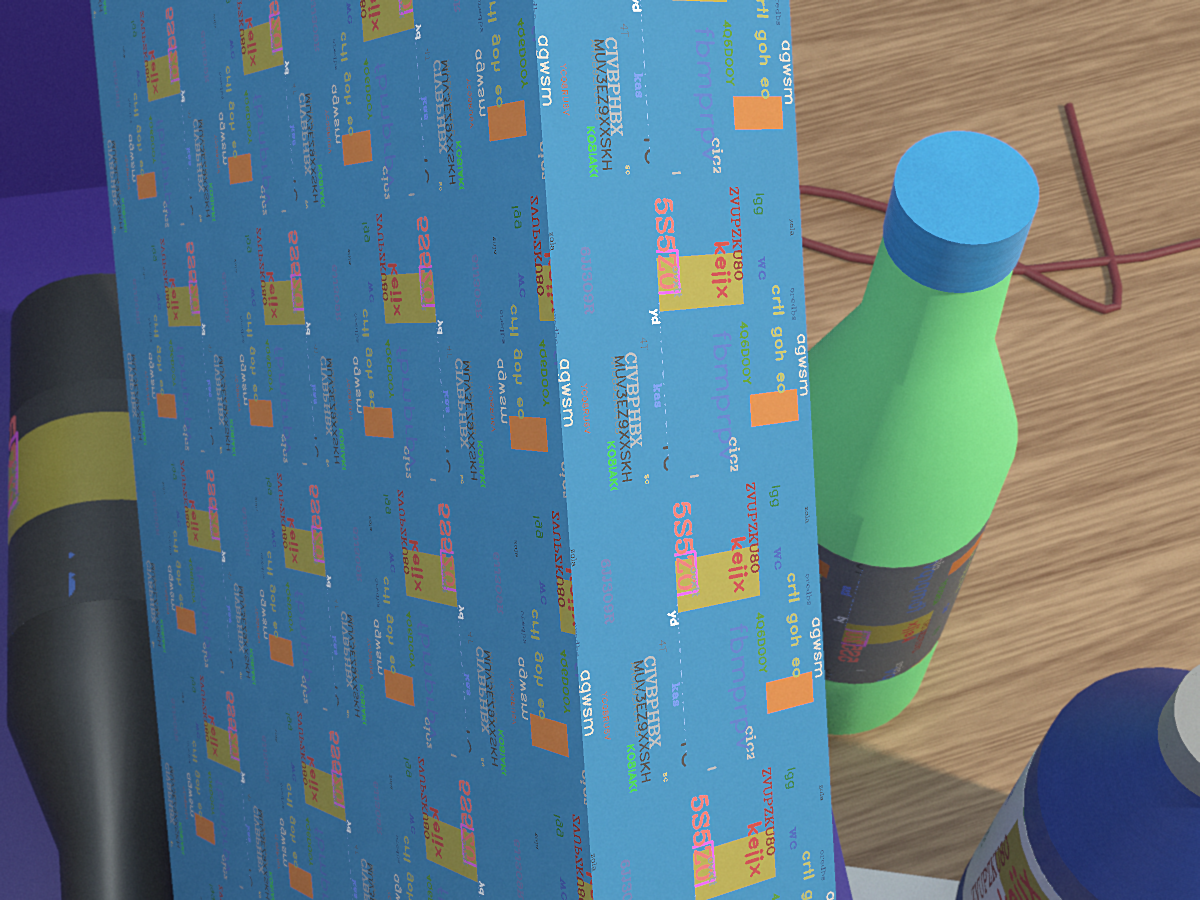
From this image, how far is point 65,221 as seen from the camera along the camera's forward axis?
2.139ft

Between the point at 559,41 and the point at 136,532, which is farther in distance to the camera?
the point at 136,532

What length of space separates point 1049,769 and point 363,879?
165 mm

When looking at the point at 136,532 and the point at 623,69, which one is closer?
the point at 623,69

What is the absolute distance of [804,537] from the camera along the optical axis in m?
0.338

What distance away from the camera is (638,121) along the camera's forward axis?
31.1cm

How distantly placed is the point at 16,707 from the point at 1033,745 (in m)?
0.303

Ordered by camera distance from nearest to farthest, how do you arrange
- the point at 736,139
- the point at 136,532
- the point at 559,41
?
1. the point at 559,41
2. the point at 736,139
3. the point at 136,532

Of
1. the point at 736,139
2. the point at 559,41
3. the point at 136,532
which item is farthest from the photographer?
the point at 136,532

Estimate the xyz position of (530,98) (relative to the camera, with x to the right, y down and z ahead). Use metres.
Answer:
(-0.012, -0.059, 0.301)

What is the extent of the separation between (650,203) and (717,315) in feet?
0.080

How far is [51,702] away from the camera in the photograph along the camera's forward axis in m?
0.498

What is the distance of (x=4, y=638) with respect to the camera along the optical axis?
568mm

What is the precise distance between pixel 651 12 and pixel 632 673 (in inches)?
4.52

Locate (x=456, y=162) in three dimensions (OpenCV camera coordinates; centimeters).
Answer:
(-2.6, -5.1, 32.2)

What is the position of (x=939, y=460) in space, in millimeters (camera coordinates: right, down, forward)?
(80, 2, 427)

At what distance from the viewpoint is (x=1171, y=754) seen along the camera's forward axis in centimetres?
39.4

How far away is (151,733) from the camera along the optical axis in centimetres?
50.0

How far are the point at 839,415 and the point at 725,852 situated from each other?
13.3cm

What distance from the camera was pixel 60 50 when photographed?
599 mm

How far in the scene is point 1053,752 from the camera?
0.433 metres

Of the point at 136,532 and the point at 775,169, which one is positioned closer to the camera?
the point at 775,169

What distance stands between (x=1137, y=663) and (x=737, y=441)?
11.52 inches
